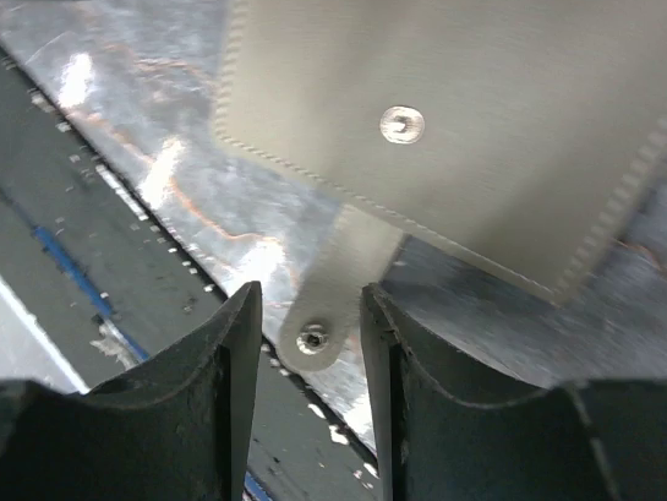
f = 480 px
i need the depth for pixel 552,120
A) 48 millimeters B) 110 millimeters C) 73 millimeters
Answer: B
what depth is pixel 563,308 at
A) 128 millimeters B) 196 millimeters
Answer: A
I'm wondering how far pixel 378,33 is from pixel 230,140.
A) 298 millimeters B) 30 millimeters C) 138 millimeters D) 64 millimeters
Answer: D
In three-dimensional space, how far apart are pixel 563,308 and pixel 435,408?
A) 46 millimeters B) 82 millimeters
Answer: B
